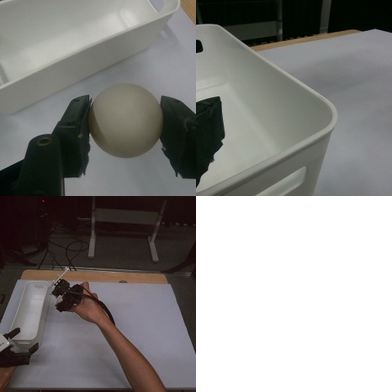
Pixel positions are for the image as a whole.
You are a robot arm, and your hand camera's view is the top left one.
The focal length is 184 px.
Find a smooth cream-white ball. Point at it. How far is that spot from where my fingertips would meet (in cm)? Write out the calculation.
Where the fingertips would meet: pixel (120, 111), depth ~ 11.2 cm
Smooth cream-white ball: pixel (125, 125), depth ~ 8.6 cm
Forward = object depth - fingertip depth = 8.6 - 11.2 = -2.6 cm
Right of the fingertips ~ 0.0 cm
Down from the fingertips ~ 0.5 cm
Distance = sqrt(forward**2 + right**2 + down**2) = sqrt((-2.6)**2 + 0.0**2 + 0.5**2) = 2.6 cm
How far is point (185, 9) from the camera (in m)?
0.371
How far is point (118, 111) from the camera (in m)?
0.088
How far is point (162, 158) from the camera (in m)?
0.268
